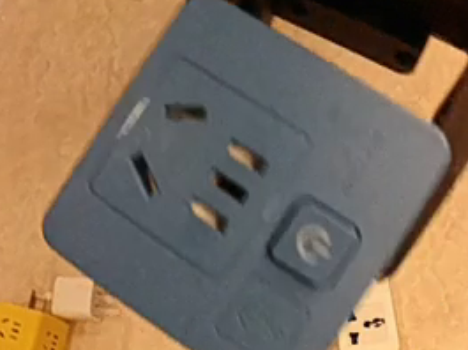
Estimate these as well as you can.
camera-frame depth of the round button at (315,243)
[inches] 4.1
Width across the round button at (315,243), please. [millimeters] 14
